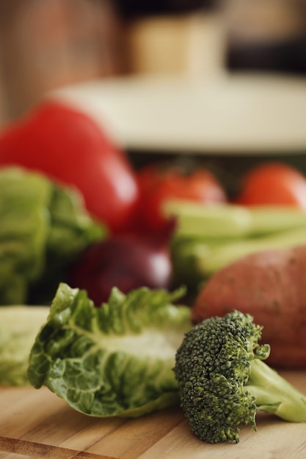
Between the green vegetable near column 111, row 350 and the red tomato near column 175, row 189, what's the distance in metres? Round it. around 0.34m
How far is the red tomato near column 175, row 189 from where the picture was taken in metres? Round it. around 0.94m
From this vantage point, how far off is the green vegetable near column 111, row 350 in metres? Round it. around 0.62m
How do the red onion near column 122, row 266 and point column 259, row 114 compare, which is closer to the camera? the red onion near column 122, row 266
